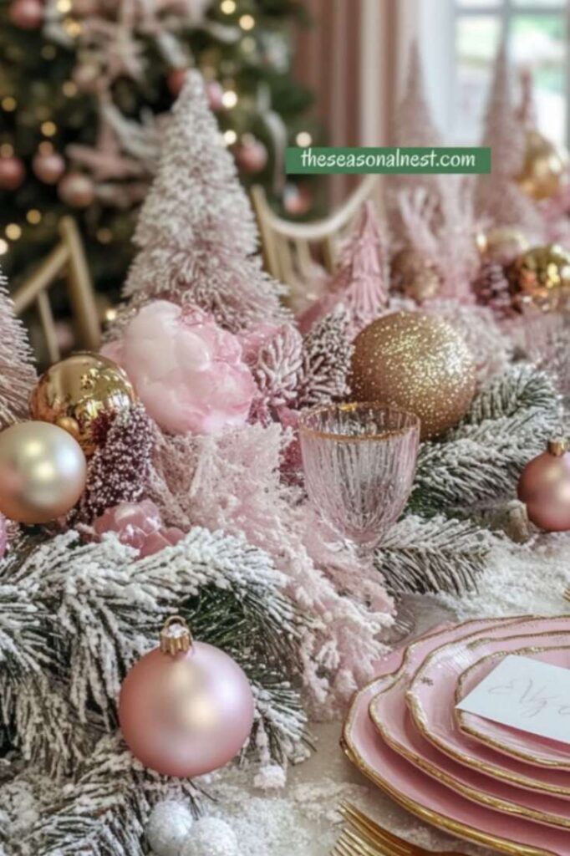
The pine cone at pixel (494, 288) and the gold glitter ornament at pixel (414, 368) are 0.4 meters apart.
Relative to the camera, the tall frosted christmas tree at pixel (201, 225) sits at a depth of 1.3 meters.
The pink stemless glass goblet sits 1.1 meters from the camera.
Depth comparison of the gold glitter ornament at pixel (414, 368) and the spot at pixel (130, 634): the farther is the gold glitter ornament at pixel (414, 368).
The estimated depth of the pine cone at pixel (494, 288) from the camera is 1.6 meters.
